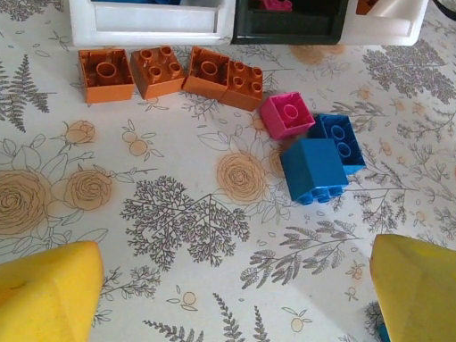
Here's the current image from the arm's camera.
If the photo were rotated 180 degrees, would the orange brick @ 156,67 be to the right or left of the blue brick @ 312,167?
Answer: Right.
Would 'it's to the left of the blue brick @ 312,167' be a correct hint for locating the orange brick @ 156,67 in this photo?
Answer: Yes.
